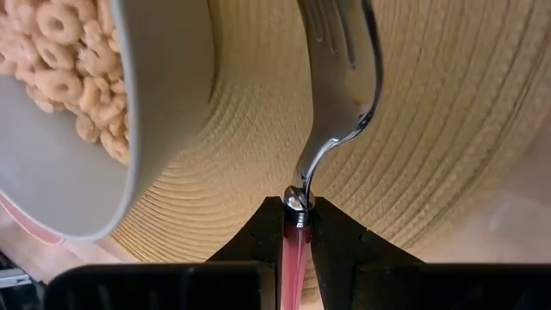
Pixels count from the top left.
- I'd like the distance from the camera to the red-handled fork located at (337, 96).
- 10.7 cm.
- The surface at (284, 96) or the surface at (159, 117), which one's closer?
- The surface at (159, 117).
- How far back from the lens is the surface at (302, 196)?
- 9.7 cm.
- what depth is the surface at (67, 123) at
- 16.5 cm.
- Check whether the surface at (467, 253) lies at a greater depth than the surface at (126, 87). (yes/no)
- Yes.
- Now find how far the red-handled fork located at (337, 96) is from the surface at (126, 87).
- 7.3 cm.
- The surface at (284, 37) — depth?
- 11.4 cm.
